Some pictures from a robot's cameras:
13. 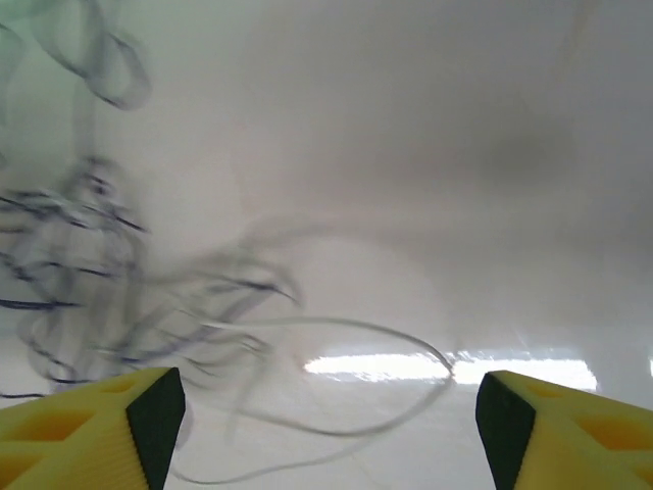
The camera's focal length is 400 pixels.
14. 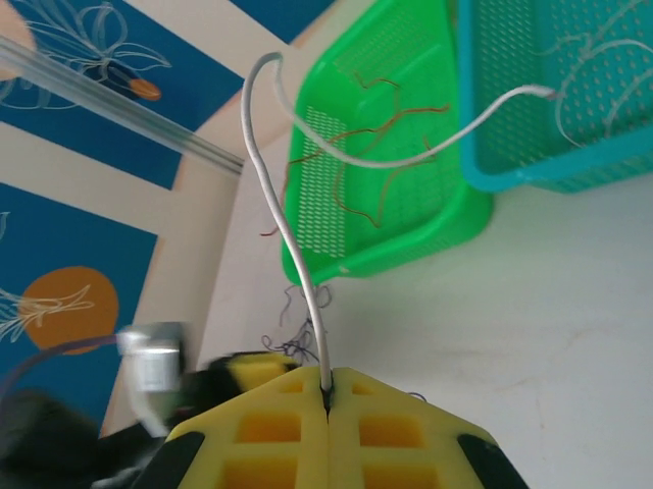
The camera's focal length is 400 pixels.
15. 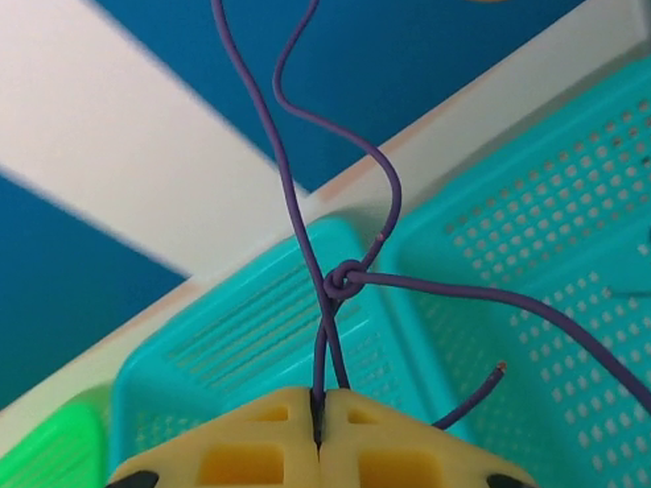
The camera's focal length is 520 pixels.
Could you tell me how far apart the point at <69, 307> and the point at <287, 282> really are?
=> 18.0 cm
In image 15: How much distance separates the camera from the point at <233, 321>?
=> 44.1 cm
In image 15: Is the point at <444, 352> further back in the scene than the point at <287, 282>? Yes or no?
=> no
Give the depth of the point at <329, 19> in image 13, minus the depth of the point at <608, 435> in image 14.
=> -13.0 cm
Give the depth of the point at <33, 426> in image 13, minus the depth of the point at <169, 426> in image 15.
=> -38.8 cm
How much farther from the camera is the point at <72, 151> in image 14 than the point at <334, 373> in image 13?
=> 60.6 cm
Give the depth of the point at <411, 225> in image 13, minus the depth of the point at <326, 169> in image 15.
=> -23.0 cm
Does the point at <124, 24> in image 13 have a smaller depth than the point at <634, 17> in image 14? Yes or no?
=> yes
